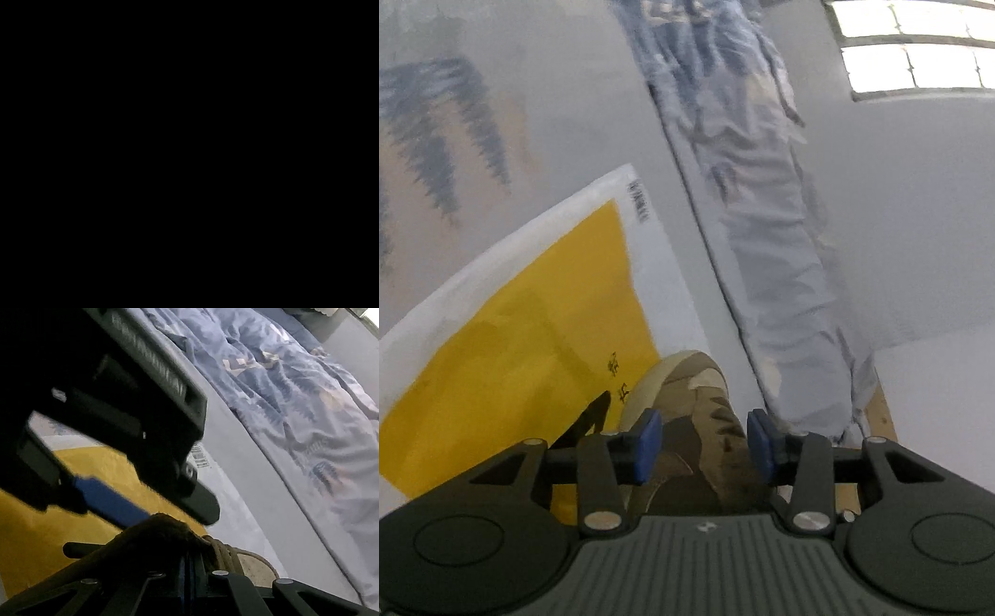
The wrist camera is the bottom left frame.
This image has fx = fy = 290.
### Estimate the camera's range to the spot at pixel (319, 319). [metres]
~1.189 m

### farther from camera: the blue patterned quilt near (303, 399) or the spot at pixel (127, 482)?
the blue patterned quilt near (303, 399)

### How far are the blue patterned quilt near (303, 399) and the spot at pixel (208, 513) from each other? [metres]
~0.734 m

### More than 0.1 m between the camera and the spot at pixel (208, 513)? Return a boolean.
true

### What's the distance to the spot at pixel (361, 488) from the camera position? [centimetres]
~67.9 cm

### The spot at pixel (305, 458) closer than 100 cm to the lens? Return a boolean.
true

